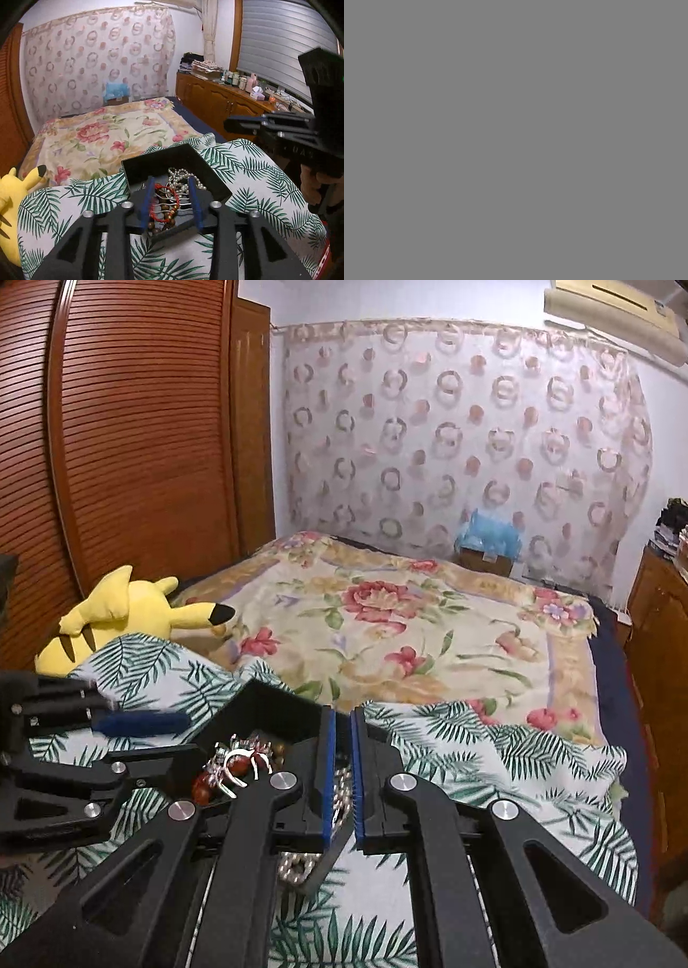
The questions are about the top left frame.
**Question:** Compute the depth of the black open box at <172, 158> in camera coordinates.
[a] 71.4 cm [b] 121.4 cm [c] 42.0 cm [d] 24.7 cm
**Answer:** d

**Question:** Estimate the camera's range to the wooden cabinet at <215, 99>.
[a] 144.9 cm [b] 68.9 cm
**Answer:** a

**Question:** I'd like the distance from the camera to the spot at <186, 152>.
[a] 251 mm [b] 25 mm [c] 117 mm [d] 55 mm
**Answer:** a

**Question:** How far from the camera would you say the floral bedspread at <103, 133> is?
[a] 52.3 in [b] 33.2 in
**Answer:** b

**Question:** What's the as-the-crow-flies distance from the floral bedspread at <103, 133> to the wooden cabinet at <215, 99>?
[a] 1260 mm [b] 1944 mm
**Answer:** a

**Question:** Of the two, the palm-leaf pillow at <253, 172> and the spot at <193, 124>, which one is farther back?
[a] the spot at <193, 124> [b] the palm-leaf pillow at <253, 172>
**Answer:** a

